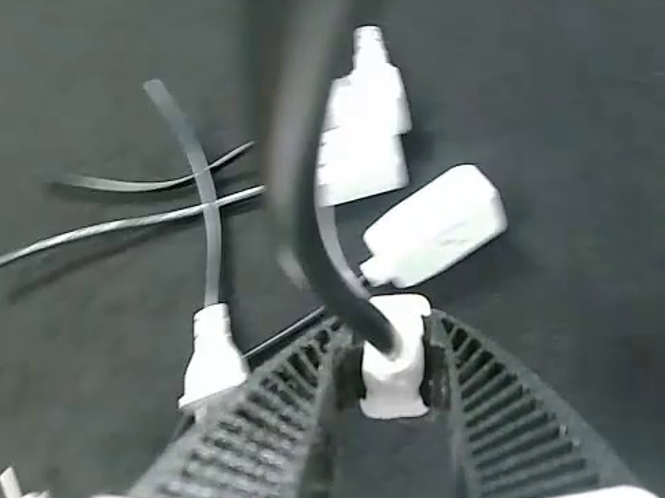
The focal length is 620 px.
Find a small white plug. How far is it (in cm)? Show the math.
Location: (392, 375)
Edges: (393, 419), (397, 296)
Size in pixels = sqrt((397 - 393)^2 + (419 - 296)^2) = 123 px
Real size: about 2.5 cm
Depth = focal length * real size / size in pixels = 620 * 2.5 / 123 = 12.6 cm
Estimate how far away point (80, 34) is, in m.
0.345
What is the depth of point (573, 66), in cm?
28.2
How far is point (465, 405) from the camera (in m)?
0.098
